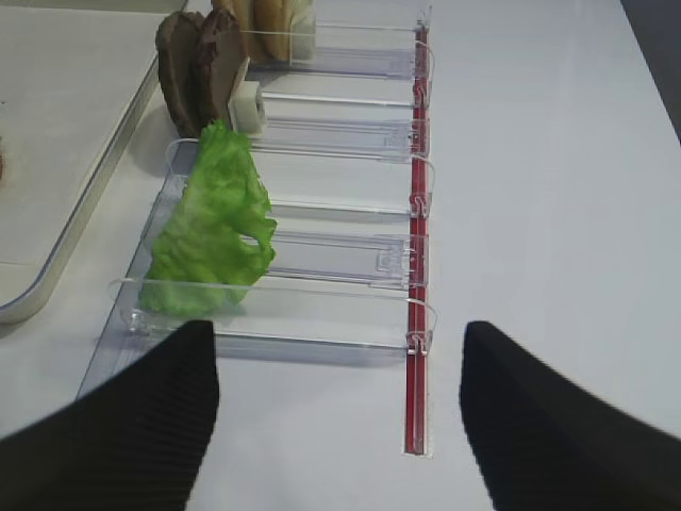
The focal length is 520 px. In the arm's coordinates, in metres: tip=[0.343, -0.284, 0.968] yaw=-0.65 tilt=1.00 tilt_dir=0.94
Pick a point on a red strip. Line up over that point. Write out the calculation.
Red strip: at (419, 265)
Spot straight below the gripper: (348, 487)
Gap right in the picture ≈ 0.047 m
Gap up in the picture ≈ 0.132 m
Picture right, in the arm's axes = (cos(yaw), sin(yaw)) = (cos(-0.65), sin(-0.65)) = (0.796, -0.605)
Picture up, in the arm's axes = (-sin(yaw), cos(yaw)) = (0.605, 0.796)
Move = gap right × picture right + gap up × picture up = 0.047 × (0.796, -0.605) + 0.132 × (0.605, 0.796) = (0.117, 0.077) m
Target = tip + move = (0.343, -0.284) + (0.117, 0.077) = (0.460, -0.207) m
Length of the move = √(0.117² + 0.077²) = 0.140 m
Lined up before the move (within 0.02 m)? 0.140 ≥ 0.02, so no
